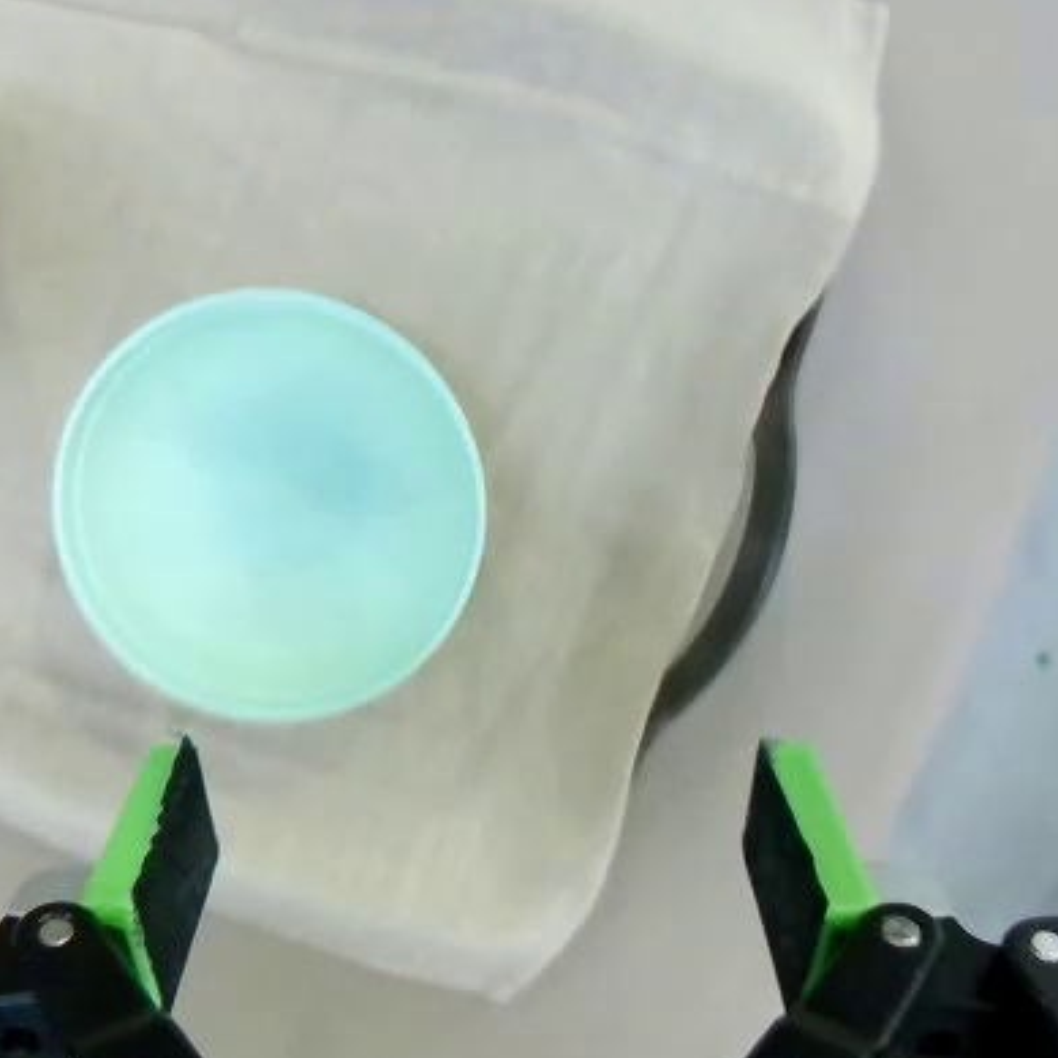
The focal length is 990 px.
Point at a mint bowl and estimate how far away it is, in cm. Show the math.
Location: (265, 499)
Edges: (269, 289), (269, 722)
Apparent span = 722 − 289 = 433 px
Physical span ≈ 11.5 cm
Depth = focal length × physical span / apparent span = 990 × 11.5 / 433 = 26.3 cm
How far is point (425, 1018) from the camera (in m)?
0.34
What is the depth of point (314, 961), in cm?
33.0
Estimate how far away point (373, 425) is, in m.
0.27
